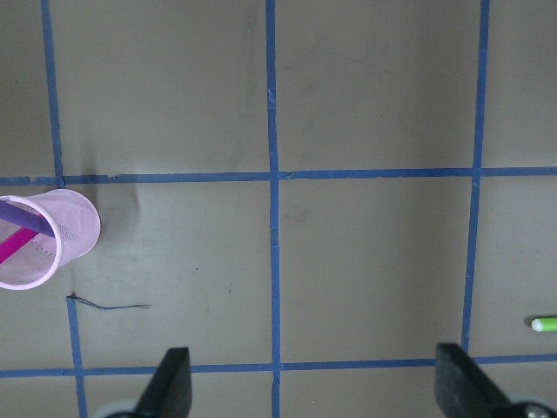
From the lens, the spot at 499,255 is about 49.2 cm away.
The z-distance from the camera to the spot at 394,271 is 49.2 cm.
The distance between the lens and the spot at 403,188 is 47.6 cm.
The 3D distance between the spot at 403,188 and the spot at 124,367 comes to 40.6 cm.
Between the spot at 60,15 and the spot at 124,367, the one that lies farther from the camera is the spot at 124,367.
